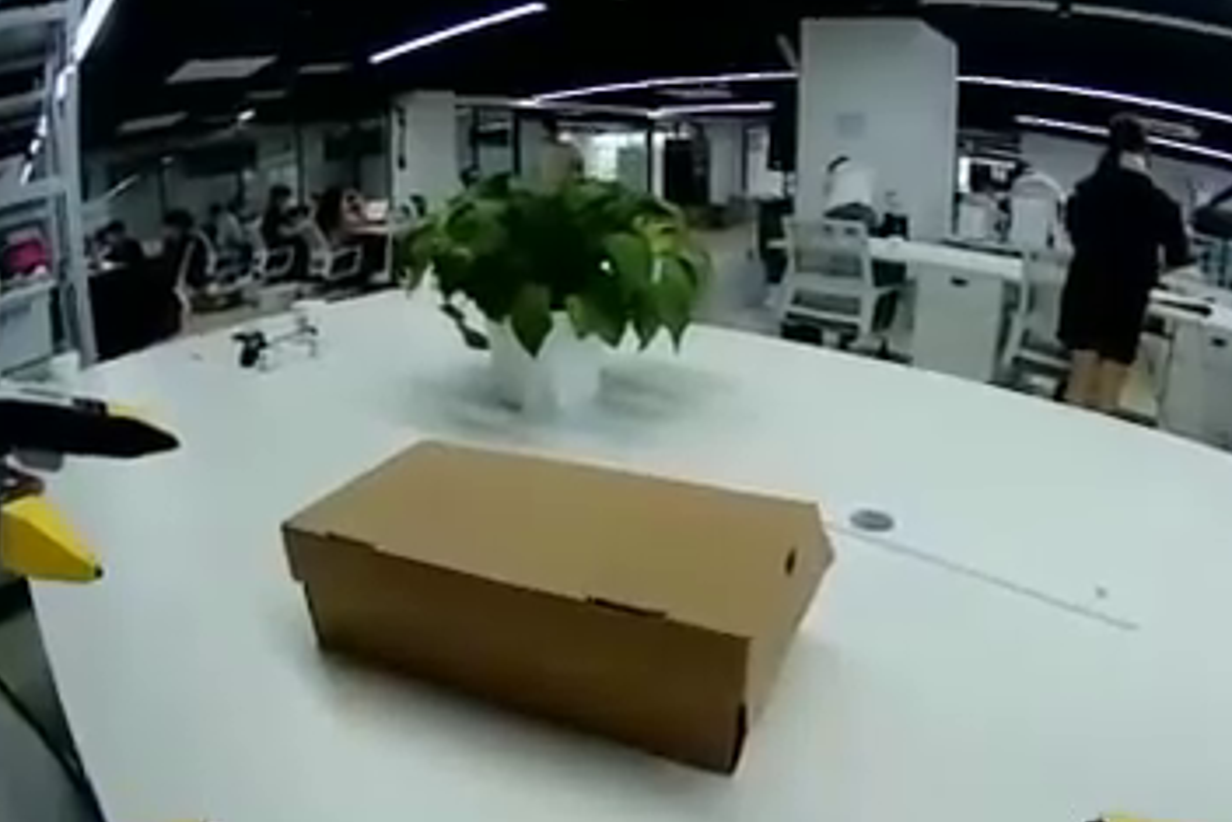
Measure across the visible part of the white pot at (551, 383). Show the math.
Physical span ≈ 13.6 cm
Edges: (495, 374), (603, 360)
Apparent span = √((603 - 495)² + (374 - 360)²) = 109 px
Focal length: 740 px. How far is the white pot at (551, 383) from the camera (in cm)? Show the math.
Distance from the camera = focal length × physical span / apparent span = 740 × 13.6 / 109 = 92.3 cm
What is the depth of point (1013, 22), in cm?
423.8
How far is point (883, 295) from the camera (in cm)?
334.2
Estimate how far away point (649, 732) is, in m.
0.38
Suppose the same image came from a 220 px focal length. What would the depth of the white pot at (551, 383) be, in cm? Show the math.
Distance from the camera = focal length × physical span / apparent span = 220 × 13.6 / 109 = 27.4 cm
